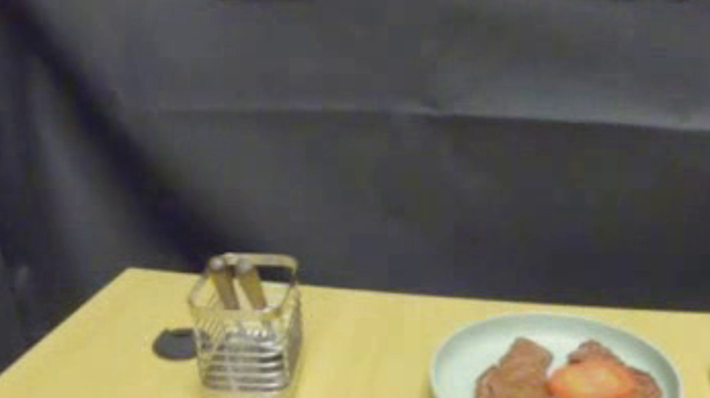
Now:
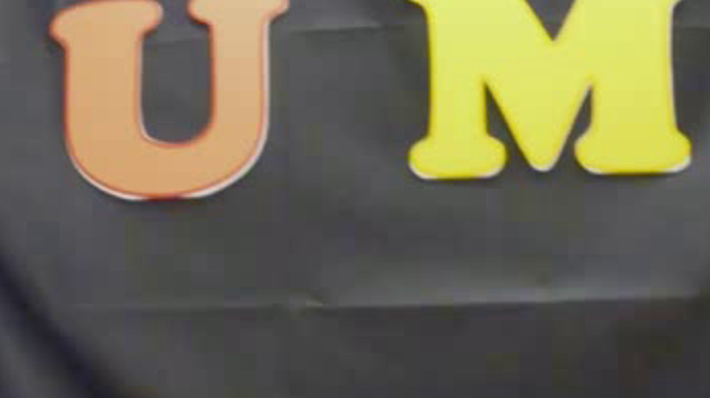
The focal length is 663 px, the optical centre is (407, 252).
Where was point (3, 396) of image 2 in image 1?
[52, 222]
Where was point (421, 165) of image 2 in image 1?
out of view
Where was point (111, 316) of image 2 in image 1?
[191, 126]
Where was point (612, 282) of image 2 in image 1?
out of view
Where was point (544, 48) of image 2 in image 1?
out of view
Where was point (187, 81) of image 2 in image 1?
out of view
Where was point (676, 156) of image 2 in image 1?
out of view
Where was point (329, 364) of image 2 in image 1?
[438, 185]
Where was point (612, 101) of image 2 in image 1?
out of view
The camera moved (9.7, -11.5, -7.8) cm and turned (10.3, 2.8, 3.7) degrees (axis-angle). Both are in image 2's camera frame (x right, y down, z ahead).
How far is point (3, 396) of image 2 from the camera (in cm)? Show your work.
Match in image 1: (52, 222)
Lens distortion: too large to triangulate
Depth by eye ≈ 82.4 cm
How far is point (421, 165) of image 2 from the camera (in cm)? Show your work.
Match in image 1: out of view, so can't triangulate
Depth by eye ≈ 80.3 cm
